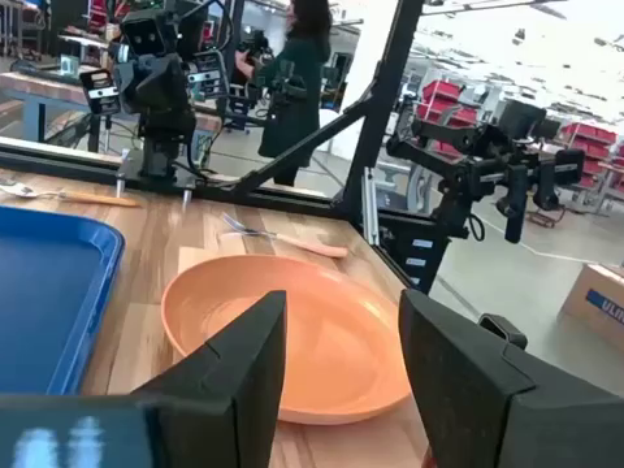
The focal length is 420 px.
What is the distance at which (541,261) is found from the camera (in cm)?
416.9

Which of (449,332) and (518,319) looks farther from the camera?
(518,319)

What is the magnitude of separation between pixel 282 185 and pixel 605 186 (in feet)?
16.746

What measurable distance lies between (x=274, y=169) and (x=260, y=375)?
2.314 ft

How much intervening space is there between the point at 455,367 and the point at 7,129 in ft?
12.659

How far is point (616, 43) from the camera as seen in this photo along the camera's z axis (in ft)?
14.338

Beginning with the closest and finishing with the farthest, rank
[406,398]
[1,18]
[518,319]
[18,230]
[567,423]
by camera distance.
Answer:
[567,423], [406,398], [18,230], [518,319], [1,18]

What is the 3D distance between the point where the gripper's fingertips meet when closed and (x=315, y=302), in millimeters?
386

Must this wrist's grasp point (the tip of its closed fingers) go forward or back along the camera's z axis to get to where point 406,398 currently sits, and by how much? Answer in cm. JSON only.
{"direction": "forward", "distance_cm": 22.9}

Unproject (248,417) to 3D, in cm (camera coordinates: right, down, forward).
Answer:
(-1.0, 2.9, 6.6)

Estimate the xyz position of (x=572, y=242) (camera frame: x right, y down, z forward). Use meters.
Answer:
(2.837, 0.092, 4.561)

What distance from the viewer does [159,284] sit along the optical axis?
0.458 m

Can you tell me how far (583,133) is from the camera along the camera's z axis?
4.716 meters

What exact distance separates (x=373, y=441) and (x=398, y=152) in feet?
2.845

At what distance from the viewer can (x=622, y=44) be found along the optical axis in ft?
14.313

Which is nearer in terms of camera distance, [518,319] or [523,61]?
[518,319]

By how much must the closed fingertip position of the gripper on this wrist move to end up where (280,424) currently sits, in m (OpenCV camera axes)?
(-0.034, 0.123, 0.204)

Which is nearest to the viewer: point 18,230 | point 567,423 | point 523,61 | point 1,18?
point 567,423

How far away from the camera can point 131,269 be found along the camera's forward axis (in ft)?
1.543

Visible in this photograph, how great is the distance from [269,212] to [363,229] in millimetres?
177

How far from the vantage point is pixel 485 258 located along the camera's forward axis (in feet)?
12.701

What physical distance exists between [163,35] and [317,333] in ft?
1.355

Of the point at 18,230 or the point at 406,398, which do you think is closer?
the point at 406,398

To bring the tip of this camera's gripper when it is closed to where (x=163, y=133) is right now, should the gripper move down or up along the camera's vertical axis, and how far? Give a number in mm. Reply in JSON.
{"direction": "up", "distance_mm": 187}

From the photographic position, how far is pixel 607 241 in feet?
16.014

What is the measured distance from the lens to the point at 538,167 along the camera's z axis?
2.392ft

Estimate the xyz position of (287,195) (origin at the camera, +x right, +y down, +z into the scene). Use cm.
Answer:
(-4.8, -7.6, 83.8)
